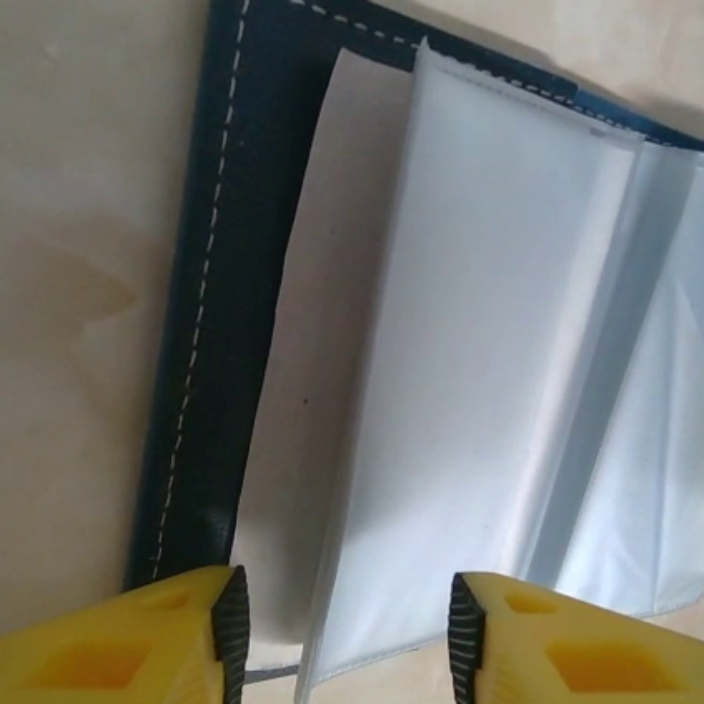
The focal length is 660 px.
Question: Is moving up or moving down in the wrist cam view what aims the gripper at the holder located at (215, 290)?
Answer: Up

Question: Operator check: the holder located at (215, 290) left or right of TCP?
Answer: Left

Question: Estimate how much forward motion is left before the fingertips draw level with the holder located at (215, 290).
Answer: Around 1.1 cm

